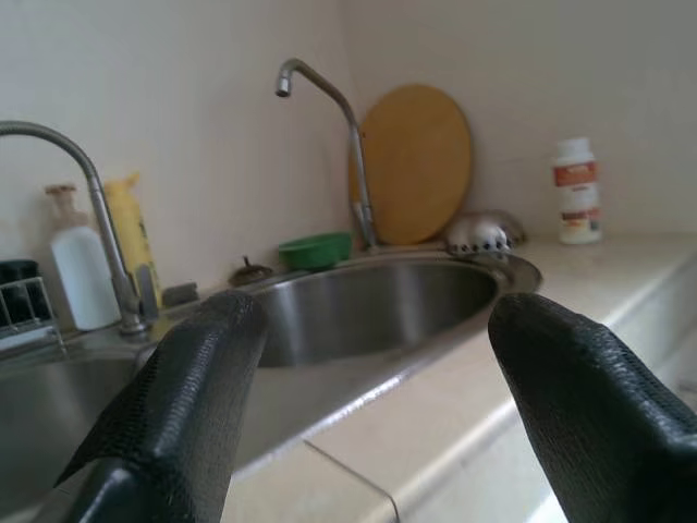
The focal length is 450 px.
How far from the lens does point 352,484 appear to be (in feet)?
0.628

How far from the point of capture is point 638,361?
6.6 centimetres

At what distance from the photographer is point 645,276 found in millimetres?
398

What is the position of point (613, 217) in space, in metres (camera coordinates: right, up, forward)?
(0.343, 0.055, 0.577)

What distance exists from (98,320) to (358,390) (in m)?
0.422

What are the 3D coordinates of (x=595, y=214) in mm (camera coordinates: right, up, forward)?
(302, 57, 547)

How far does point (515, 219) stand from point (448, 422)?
0.510m

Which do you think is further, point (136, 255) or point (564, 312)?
point (136, 255)

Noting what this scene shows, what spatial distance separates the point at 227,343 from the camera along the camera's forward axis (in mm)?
77

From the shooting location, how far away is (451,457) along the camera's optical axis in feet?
0.674

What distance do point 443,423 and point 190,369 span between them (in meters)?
0.185

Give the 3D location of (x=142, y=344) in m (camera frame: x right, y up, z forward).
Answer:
(-0.230, -0.093, 0.484)

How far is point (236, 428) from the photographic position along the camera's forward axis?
0.263ft

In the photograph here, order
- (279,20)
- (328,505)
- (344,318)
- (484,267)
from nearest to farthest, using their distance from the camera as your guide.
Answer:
(328,505)
(484,267)
(344,318)
(279,20)

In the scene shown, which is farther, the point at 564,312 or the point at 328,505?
the point at 328,505

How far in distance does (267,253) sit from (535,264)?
1.452 feet

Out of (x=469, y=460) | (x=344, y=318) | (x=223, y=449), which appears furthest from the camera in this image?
(x=344, y=318)

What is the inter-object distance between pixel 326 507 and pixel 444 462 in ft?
0.191

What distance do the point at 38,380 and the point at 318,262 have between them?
395 mm

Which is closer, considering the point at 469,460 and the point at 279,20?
the point at 469,460

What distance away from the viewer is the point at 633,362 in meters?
0.066

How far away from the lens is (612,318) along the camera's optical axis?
12.85 inches

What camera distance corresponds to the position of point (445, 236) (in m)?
0.678
